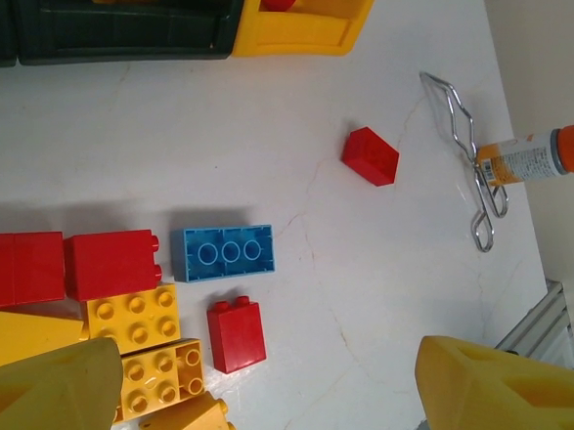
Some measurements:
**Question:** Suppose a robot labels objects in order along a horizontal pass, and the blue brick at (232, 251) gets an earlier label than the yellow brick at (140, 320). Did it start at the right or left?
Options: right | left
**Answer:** right

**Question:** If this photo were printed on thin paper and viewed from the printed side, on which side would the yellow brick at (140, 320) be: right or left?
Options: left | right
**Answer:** left

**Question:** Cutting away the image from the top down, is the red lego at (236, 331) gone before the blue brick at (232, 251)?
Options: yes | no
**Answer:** no

